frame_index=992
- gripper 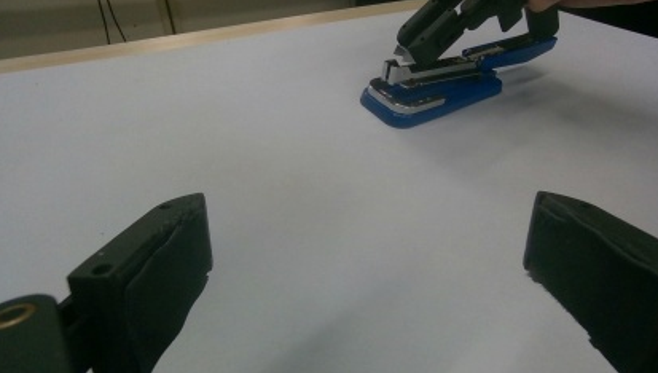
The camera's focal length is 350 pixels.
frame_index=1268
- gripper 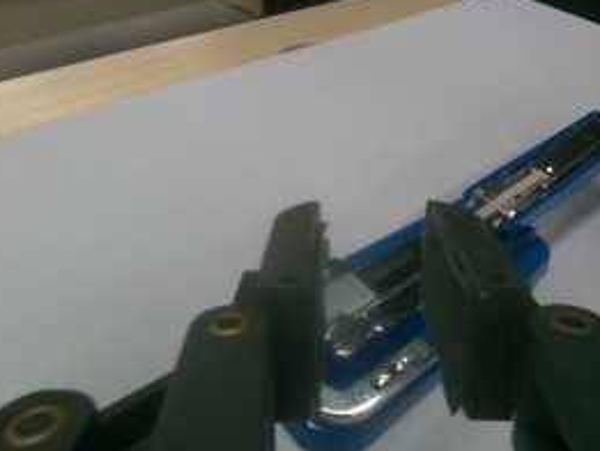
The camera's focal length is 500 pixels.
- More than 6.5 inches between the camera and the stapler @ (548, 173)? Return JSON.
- {"result": true}
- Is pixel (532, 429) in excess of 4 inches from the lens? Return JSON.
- {"result": false}
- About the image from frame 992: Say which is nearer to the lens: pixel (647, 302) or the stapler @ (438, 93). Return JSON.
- {"result": "pixel (647, 302)"}
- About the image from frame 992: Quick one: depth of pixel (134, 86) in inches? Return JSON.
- {"result_in": 11.6}
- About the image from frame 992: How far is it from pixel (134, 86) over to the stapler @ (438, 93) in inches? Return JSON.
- {"result_in": 10.1}
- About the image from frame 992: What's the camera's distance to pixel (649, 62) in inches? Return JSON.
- {"result_in": 15.5}
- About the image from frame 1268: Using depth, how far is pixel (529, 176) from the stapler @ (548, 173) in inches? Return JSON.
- {"result_in": 0.3}
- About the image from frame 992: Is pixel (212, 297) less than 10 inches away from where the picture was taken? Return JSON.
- {"result": true}
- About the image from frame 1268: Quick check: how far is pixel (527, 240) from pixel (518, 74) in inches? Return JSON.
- {"result_in": 7.7}
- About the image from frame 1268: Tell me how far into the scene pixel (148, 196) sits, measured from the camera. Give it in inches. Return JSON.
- {"result_in": 9.1}
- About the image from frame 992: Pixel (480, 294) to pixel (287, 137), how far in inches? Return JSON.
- {"result_in": 6.3}
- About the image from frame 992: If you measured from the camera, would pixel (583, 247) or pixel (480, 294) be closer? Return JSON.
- {"result": "pixel (583, 247)"}
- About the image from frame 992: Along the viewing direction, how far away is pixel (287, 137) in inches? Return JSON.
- {"result_in": 9.9}
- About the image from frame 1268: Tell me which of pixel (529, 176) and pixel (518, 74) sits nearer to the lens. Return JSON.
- {"result": "pixel (529, 176)"}
